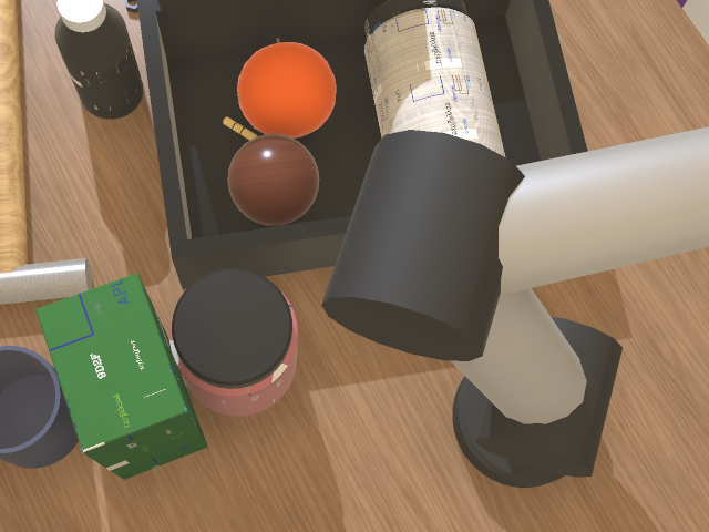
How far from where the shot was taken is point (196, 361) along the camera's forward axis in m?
0.66

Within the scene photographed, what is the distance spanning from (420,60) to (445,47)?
0.070 feet

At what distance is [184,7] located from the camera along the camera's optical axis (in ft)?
2.52

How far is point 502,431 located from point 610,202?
0.21m

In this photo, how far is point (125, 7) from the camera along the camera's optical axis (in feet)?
2.78

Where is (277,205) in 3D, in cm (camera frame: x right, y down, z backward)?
(-5.4, -4.3, -74.8)

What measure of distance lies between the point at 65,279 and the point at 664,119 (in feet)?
1.58

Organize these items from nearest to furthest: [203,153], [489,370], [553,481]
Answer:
[489,370], [553,481], [203,153]

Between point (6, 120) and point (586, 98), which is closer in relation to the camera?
point (6, 120)

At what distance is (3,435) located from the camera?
74.1 centimetres

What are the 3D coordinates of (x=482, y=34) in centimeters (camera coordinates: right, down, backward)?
(10.4, -18.7, -85.7)

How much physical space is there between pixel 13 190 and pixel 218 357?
229 millimetres

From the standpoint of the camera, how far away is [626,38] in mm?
867

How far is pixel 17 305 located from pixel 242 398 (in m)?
0.20

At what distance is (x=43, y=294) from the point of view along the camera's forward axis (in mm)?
756

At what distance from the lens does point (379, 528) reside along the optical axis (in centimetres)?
74.1

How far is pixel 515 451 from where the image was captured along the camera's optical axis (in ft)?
2.19

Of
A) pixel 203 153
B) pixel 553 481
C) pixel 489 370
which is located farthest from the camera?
pixel 203 153

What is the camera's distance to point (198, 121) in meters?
0.82

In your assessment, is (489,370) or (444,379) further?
(444,379)

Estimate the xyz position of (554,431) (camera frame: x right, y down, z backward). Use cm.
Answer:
(12.0, 10.0, -63.8)

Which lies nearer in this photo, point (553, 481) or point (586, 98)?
point (553, 481)
